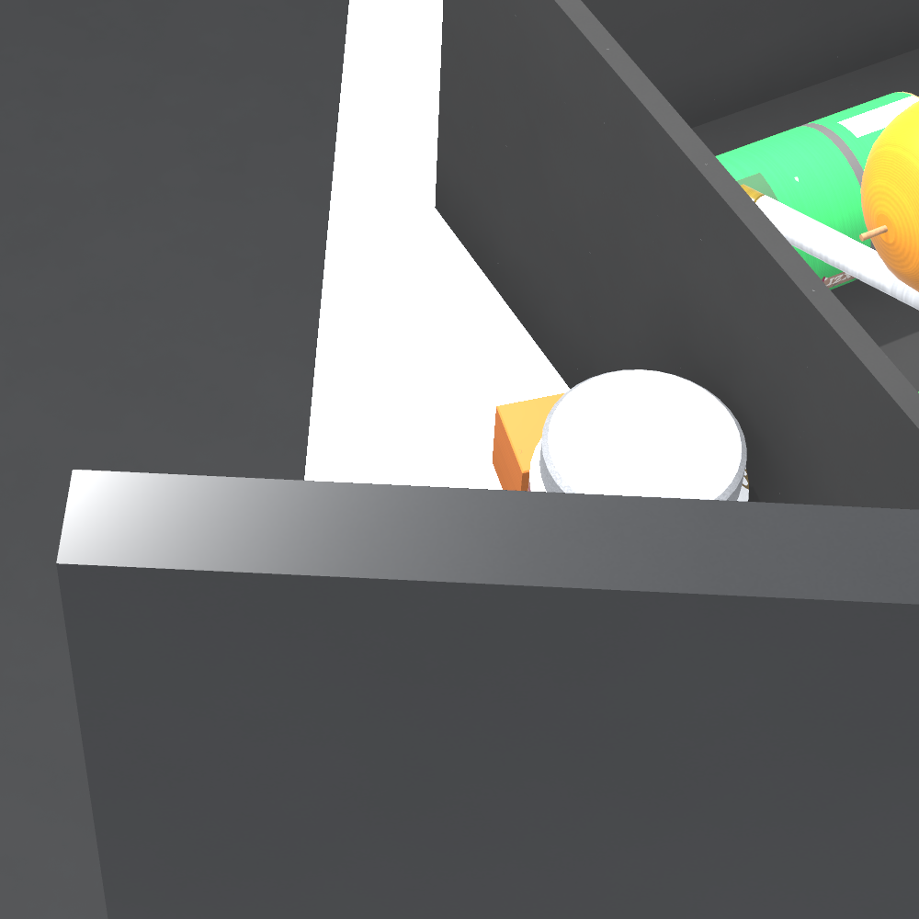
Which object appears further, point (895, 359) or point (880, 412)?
point (895, 359)

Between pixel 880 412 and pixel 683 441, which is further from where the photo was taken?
pixel 683 441

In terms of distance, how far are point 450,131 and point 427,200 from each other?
54 mm

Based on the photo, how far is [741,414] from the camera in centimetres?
84.7

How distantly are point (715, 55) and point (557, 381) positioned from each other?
17.0 cm

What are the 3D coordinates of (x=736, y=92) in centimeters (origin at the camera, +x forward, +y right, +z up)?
(107.0, 12.0, 15.9)

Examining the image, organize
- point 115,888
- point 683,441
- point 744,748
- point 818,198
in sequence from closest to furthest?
point 744,748 < point 115,888 < point 683,441 < point 818,198

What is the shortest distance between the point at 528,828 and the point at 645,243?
436 millimetres

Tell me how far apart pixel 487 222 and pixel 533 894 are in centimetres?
54.4

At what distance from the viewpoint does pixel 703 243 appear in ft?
2.71

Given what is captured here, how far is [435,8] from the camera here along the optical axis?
1122mm

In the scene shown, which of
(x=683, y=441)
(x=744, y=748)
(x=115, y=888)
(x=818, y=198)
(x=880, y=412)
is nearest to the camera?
(x=744, y=748)

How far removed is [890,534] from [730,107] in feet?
2.25

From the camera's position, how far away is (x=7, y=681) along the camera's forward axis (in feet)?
6.12

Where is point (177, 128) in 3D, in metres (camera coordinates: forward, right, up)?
(2.265, -0.258, 0.304)

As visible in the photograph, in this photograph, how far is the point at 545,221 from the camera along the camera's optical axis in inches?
37.01

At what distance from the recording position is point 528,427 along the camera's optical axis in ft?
3.01

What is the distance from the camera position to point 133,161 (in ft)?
7.33

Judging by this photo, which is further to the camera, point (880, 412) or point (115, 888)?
point (880, 412)

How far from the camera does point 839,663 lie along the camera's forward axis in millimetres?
417

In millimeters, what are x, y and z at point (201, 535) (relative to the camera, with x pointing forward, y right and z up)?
(407, -43, -13)

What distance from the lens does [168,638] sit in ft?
1.37

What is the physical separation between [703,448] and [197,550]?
44.5cm
